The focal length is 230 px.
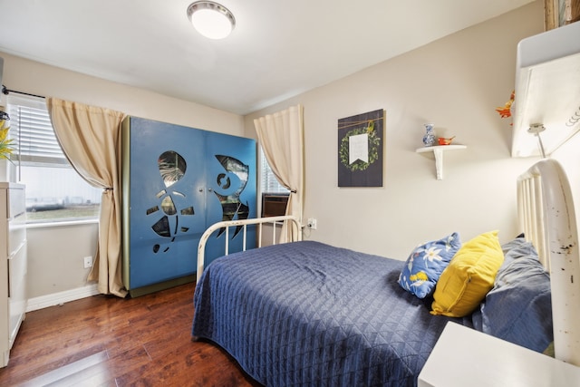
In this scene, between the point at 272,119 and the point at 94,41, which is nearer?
the point at 94,41

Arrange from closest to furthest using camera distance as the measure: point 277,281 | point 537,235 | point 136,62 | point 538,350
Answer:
point 538,350, point 537,235, point 277,281, point 136,62

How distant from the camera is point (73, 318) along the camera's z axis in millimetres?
1993

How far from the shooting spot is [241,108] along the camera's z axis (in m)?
3.28

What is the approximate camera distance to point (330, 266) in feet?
5.24

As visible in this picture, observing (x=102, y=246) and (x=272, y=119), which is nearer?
(x=102, y=246)

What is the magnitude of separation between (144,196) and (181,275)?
0.98 metres

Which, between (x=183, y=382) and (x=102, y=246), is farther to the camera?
(x=102, y=246)

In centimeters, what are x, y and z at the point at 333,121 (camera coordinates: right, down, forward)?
(46, -76, 244)

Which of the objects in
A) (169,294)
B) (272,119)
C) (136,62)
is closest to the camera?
(136,62)

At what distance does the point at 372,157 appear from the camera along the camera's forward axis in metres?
2.13

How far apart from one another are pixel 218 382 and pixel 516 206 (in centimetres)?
213

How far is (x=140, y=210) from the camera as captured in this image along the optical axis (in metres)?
2.33

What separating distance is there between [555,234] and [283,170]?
8.14ft

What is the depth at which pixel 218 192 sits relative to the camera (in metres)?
2.91

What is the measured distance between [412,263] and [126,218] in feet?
8.38

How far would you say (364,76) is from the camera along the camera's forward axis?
2195mm

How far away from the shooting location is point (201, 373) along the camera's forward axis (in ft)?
4.61

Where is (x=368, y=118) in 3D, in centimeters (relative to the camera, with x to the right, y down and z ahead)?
(73, -70, 215)

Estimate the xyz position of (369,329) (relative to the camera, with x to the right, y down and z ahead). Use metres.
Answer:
(0.30, 0.52, 0.88)

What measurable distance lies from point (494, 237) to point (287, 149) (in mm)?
2102

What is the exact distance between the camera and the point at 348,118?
7.57ft

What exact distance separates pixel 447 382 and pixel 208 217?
2.67 metres
